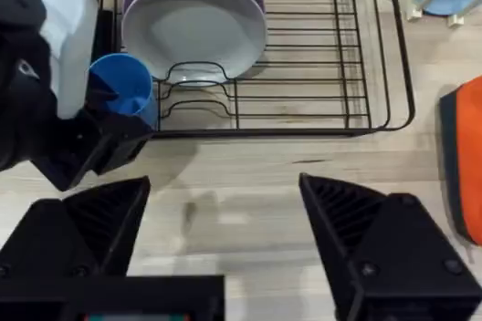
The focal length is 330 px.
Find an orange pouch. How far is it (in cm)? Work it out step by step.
Location: (480, 166)
Edges: (472, 79), (472, 243)
Size in pixels = 243 - 79 = 164 px
Physical size: about 22.0 cm
Distance from the camera = focal length * physical size / size in pixels = 330 * 22.0 / 164 = 44.3 cm
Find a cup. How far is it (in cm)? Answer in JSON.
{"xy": [121, 84], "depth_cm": 41.9}
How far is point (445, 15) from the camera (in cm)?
52.6
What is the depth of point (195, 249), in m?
0.444
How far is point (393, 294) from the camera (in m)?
0.100
